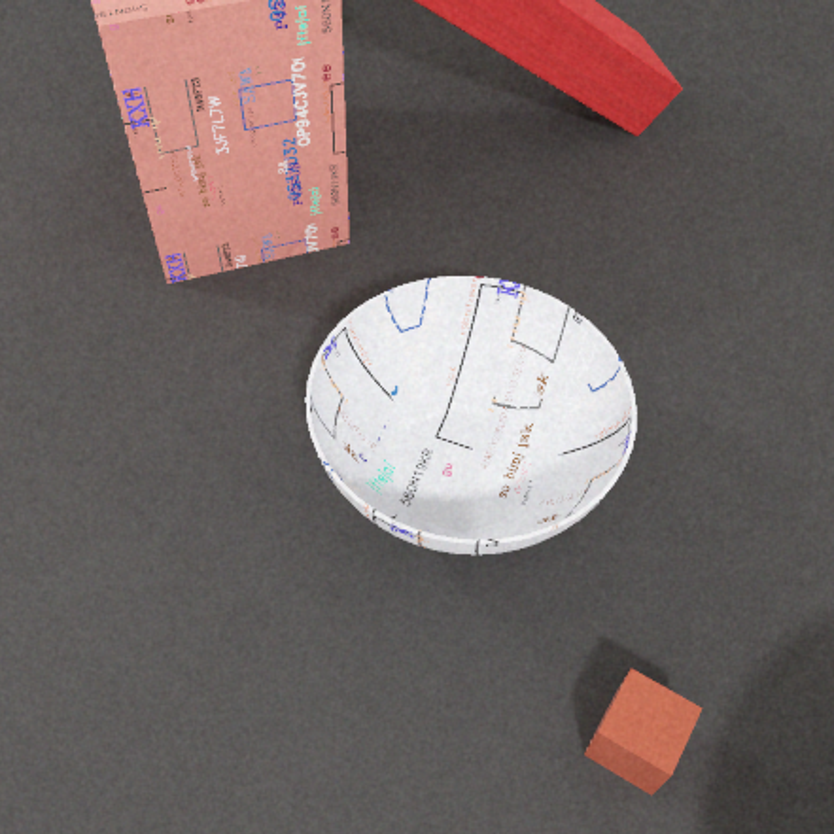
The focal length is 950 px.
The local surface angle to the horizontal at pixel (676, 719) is 0°.
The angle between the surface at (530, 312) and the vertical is 17°.
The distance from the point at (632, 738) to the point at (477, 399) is 14 cm.
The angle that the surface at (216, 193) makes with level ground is 90°.
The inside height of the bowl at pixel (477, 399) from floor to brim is 4 cm.
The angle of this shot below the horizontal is 55°.
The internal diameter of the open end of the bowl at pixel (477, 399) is 11 cm.
